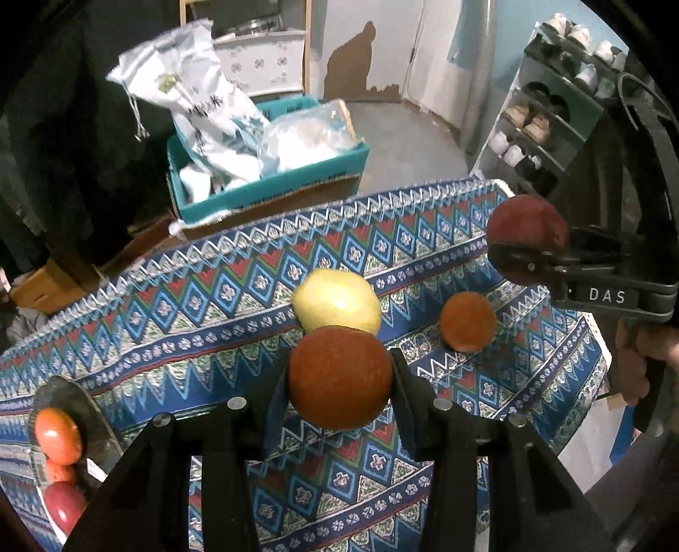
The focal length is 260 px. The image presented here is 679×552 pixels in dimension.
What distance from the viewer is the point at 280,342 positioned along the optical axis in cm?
23.8

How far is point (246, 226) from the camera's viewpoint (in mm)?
271

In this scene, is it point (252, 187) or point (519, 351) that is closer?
point (519, 351)

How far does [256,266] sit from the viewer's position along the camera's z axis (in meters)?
0.261

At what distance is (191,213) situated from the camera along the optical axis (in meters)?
0.332

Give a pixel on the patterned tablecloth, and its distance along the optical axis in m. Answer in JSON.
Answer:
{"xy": [170, 323], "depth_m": 0.212}

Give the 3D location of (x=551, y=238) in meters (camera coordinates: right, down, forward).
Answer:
(0.136, -0.031, 0.123)

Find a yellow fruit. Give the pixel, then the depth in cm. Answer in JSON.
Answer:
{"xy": [338, 304], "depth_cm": 20.6}

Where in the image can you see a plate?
[64,399]

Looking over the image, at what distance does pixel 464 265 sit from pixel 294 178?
0.287m

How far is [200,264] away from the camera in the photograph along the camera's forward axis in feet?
0.804

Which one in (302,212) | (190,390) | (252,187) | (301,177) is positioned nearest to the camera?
(190,390)

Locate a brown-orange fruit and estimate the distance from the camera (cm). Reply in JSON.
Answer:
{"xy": [340, 376], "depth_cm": 8.7}

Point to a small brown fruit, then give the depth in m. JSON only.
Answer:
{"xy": [467, 321], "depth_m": 0.227}

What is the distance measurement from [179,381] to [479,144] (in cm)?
153.9

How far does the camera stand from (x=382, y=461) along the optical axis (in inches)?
7.61

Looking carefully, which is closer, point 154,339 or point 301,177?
point 154,339

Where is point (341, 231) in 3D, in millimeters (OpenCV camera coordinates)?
(4, -62, 288)

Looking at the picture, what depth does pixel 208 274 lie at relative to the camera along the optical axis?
0.244 meters

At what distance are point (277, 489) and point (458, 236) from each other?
1.194 feet

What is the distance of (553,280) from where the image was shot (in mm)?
95

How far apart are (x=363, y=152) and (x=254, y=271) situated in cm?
31.2
